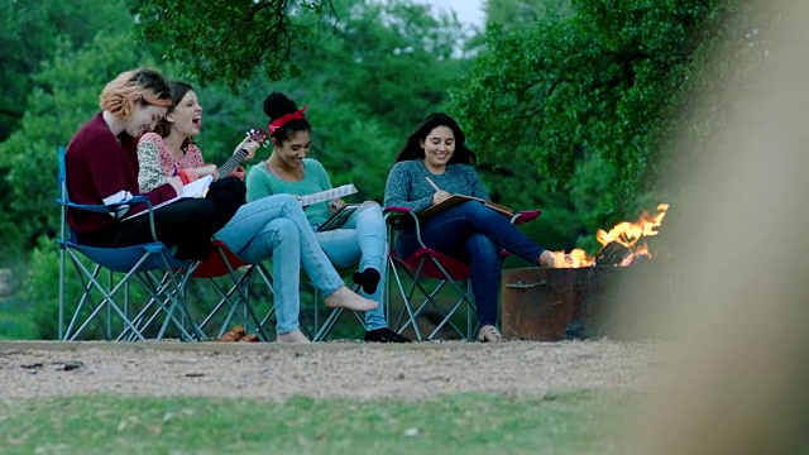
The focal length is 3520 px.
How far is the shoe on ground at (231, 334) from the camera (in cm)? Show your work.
Opposite edges: (219, 341), (242, 326)
Physical span: about 12.5 cm
Span in the image = sqrt((242 - 219)^2 + (341 - 326)^2) = 27 px
Distance from the camera = focal length * physical span / span in the image = 3520 * 12.5 / 27 = 1629.6 cm
